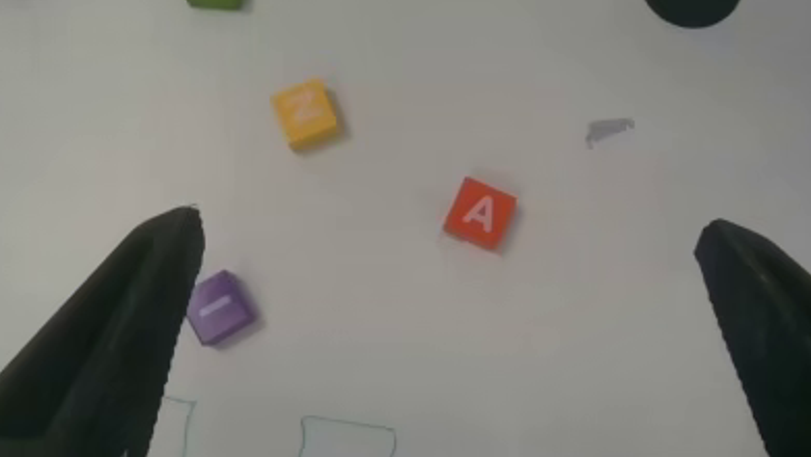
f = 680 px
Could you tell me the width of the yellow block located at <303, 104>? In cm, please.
2.8 centimeters.
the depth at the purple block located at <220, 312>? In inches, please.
13.8 inches.
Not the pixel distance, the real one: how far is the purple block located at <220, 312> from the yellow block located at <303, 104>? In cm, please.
12.0 centimeters.
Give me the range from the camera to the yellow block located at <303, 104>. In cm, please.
36.6 centimeters.
